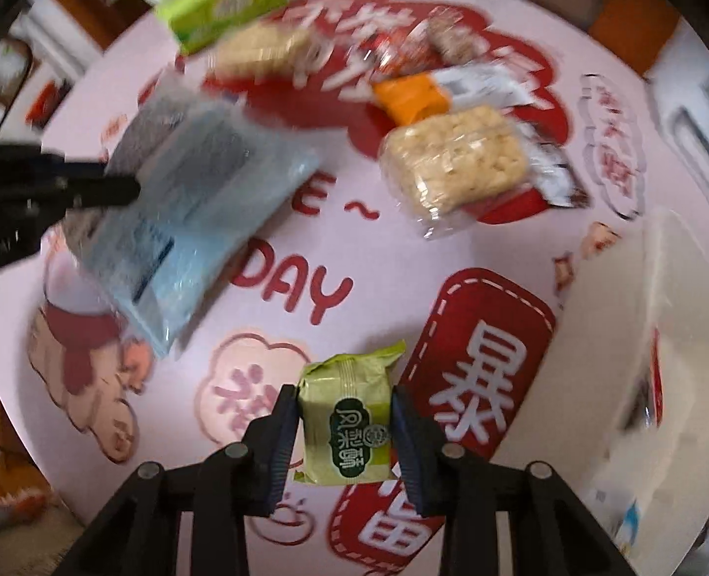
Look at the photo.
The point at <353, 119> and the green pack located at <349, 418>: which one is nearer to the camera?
The green pack located at <349, 418>.
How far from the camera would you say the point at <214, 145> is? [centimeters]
13.9 centimeters.
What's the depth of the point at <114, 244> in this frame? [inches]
5.2 inches.
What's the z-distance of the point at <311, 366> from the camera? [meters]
0.110 meters.
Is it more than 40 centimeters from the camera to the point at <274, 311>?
No.
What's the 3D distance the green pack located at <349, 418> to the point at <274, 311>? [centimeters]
8.6 centimeters.
